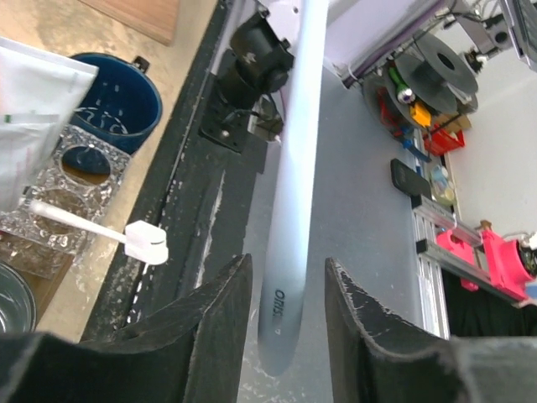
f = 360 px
**From the wrist camera view, how far is the blue mug from the fingertips?**
32.8 cm

